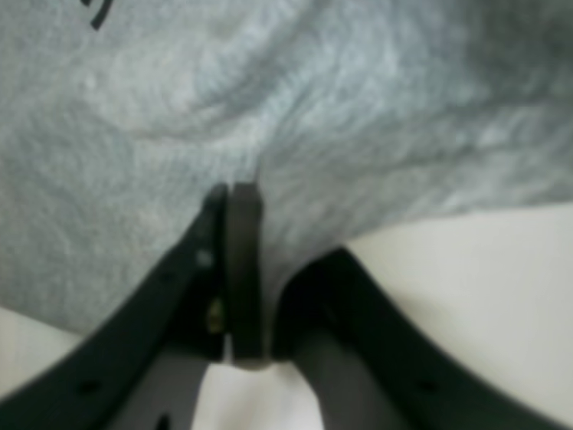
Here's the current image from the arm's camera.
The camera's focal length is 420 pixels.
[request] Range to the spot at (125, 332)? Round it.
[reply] Roughly 7 centimeters.
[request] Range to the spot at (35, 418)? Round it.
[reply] Roughly 5 centimeters.
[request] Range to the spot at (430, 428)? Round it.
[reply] Roughly 5 centimeters.
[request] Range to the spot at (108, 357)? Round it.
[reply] Roughly 6 centimeters.
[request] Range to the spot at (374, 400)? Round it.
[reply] Roughly 6 centimeters.
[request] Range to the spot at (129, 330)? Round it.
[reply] Roughly 7 centimeters.
